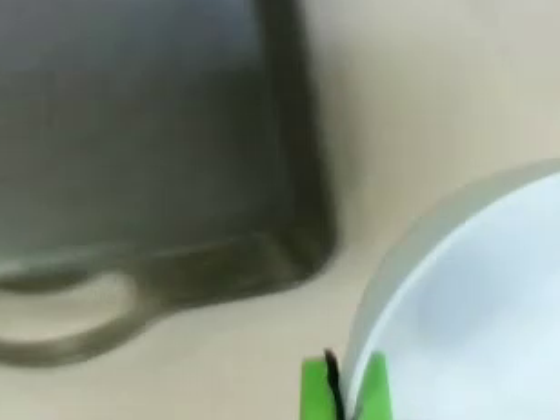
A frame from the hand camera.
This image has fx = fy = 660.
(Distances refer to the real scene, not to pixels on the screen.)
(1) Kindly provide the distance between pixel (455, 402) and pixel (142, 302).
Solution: Roughly 7.1 inches.
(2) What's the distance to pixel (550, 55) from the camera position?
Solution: Roughly 12.4 inches.
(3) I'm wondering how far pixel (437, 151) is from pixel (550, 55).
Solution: Roughly 3.1 inches.
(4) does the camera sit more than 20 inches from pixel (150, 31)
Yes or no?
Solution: No.
